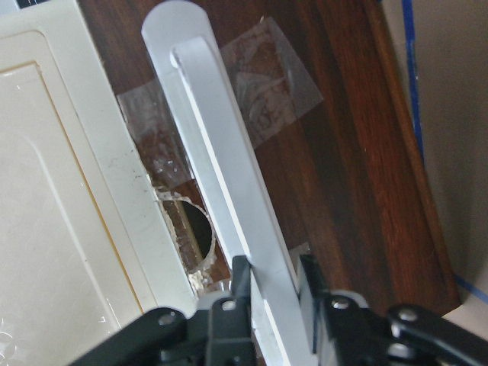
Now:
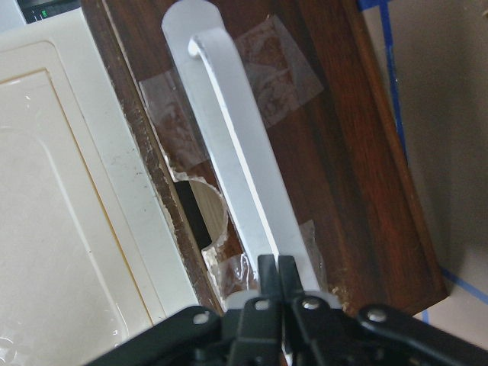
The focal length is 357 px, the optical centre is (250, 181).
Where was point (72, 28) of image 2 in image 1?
[64, 16]
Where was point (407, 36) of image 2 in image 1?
[432, 30]
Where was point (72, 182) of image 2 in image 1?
[65, 186]
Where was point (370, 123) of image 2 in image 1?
[386, 123]
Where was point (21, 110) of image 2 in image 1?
[9, 107]
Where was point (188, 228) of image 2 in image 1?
[191, 235]
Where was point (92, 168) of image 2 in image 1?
[87, 170]
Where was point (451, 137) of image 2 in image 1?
[476, 141]
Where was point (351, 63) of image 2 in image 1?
[368, 58]
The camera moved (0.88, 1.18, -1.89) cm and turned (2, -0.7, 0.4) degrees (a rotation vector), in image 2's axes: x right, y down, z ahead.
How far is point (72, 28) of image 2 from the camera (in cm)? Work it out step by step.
Match in image 1: (64, 16)
Lens distortion: small
With the camera's turn undone = (64, 16) rotated by (-2, 0.7, -0.4) degrees = (71, 33)
Parallax in y = 33 - 28 = 5 px, too small to triangulate
Depth: about 25.0 cm
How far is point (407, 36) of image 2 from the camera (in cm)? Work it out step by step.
Match in image 1: (432, 30)
Lens distortion: small
With the camera's turn undone = (432, 30) rotated by (-2, 0.7, -0.4) degrees = (434, 42)
Parallax in x = 434 - 407 = 27 px
Pixels from centre = 434 - 250 = 184 px
Depth = (focal length * move right - pixels from centre * move ahead) / parallax = (357 * 0.88 - 184 * (-1.89)) / 27 = (314.16 - (-347.76)) / 27 = 661.92 / 27 = 24.5 cm
